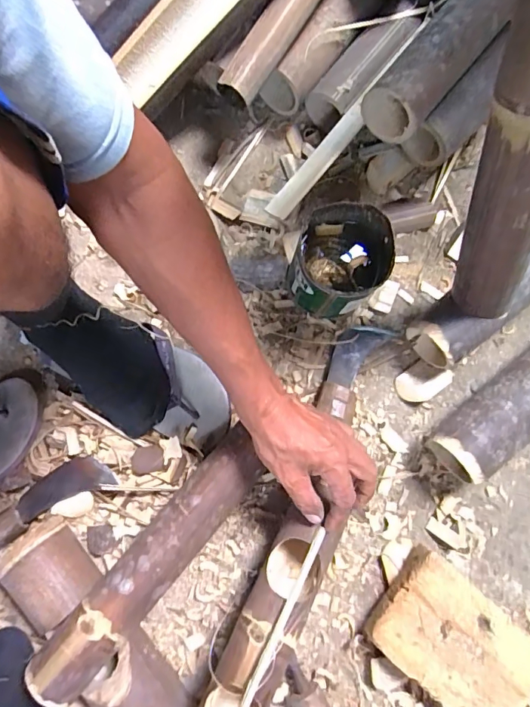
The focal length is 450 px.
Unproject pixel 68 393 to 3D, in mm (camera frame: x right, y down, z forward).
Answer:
(-244, 50, 549)

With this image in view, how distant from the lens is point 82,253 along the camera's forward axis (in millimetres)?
588

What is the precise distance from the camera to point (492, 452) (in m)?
0.464

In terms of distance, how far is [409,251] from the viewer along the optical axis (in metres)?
0.589

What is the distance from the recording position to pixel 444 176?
60.3 cm

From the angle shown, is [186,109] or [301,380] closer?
[301,380]

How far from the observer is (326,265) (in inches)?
21.57

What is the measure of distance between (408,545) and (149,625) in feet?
1.015

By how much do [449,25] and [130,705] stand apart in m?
0.760

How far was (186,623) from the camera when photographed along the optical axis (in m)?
0.509

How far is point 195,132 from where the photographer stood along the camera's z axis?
24.68 inches

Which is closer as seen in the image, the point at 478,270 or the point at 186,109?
the point at 478,270

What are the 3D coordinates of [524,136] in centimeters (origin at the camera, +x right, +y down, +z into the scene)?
(16.9, -14.2, 30.0)

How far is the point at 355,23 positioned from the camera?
56.7cm

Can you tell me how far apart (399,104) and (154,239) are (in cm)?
31.9

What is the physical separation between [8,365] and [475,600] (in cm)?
59.6

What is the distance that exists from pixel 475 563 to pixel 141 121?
0.544m

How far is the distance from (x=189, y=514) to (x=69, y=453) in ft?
0.572

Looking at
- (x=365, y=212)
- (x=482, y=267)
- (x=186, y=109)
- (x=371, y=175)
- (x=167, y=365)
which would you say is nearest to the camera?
(x=482, y=267)

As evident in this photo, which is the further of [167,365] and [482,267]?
[167,365]

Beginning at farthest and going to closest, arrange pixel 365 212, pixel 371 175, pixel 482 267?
pixel 371 175, pixel 365 212, pixel 482 267

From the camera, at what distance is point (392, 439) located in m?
0.539

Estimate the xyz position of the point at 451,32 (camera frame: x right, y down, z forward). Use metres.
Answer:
(0.191, -0.331, 0.471)
